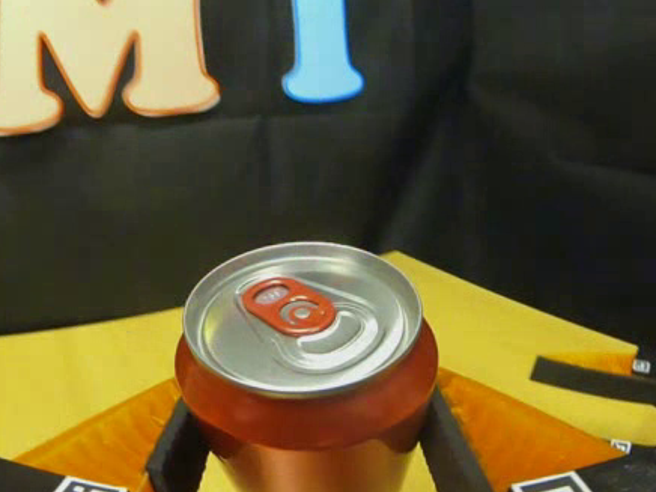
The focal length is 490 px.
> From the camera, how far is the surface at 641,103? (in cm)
74.4 centimeters
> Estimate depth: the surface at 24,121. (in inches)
19.5 inches
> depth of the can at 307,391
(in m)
0.093 meters
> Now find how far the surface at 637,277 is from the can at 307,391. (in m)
0.945 meters
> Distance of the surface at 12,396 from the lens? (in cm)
47.2 centimeters
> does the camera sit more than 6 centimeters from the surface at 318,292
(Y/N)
Y
